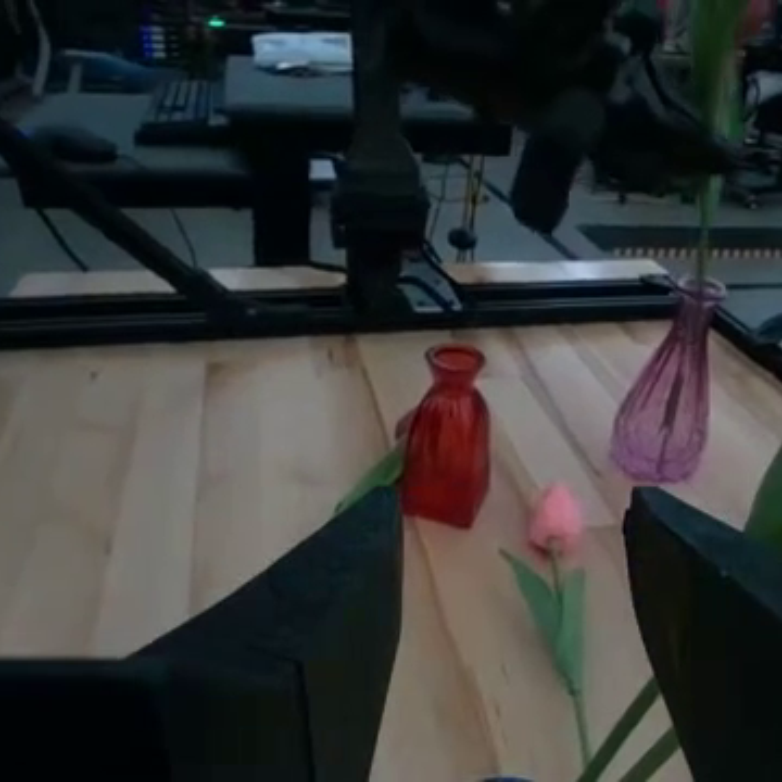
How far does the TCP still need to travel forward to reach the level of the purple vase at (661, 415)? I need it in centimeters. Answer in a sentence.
The purple vase at (661, 415) lies ahead of the gripper tips, along the gripper axis, by 37.4 cm.
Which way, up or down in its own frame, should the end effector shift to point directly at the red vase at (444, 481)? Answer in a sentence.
For pointing at the red vase at (444, 481), the required vertical shift in the end effector's frame is down.
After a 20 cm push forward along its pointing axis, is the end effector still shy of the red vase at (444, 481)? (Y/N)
Y
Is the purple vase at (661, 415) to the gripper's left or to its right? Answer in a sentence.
With respect to the fingers, the purple vase at (661, 415) is located on the right.
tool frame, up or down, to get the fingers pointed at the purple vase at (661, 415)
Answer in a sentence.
To aim directly at the purple vase at (661, 415), the end effector must shift, in its own frame, down.
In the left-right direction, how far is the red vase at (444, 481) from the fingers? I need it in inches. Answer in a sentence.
The left/right displacement of the red vase at (444, 481) relative to the tool tip is 0.7 in to the left.
